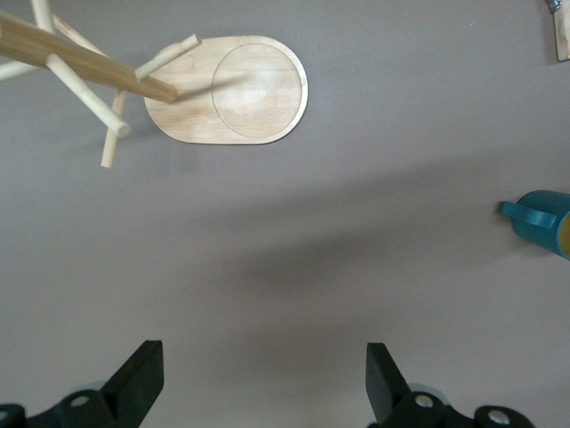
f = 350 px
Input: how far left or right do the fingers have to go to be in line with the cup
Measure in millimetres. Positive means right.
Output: 327
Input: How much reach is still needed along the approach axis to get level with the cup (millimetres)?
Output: 270
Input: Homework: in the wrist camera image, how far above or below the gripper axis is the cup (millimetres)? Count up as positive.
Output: 43
